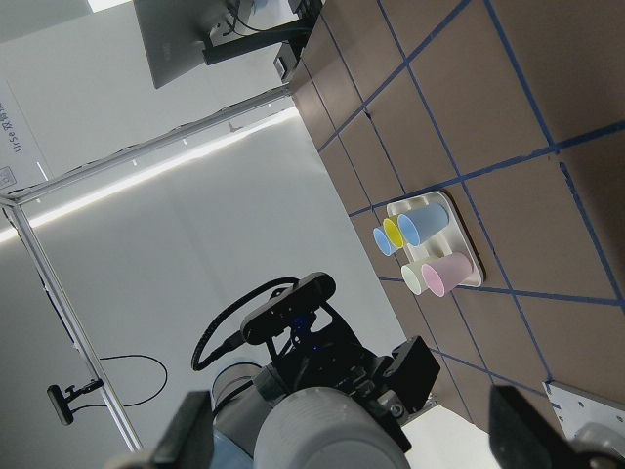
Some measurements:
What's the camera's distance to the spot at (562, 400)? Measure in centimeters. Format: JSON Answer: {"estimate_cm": 85.0}
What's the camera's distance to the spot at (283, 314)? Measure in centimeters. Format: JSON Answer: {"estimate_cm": 36.8}
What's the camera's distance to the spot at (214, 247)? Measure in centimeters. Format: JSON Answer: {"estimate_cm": 230.6}
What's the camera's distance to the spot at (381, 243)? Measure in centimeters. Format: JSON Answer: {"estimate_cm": 113.4}
